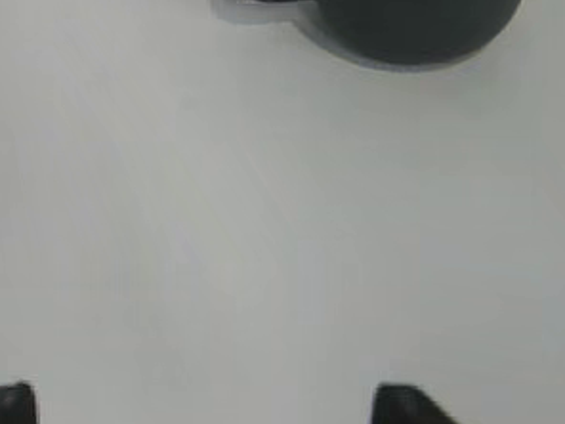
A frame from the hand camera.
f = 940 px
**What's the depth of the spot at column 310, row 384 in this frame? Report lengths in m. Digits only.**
0.314

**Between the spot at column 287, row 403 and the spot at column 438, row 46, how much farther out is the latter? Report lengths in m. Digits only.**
0.091

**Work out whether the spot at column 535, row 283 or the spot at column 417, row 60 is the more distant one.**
spot at column 417, row 60

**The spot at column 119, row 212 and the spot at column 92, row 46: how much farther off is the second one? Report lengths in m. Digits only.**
0.060

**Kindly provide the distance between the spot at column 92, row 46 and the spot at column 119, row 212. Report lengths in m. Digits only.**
0.099

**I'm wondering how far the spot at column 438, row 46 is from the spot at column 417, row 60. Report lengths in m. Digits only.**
0.011

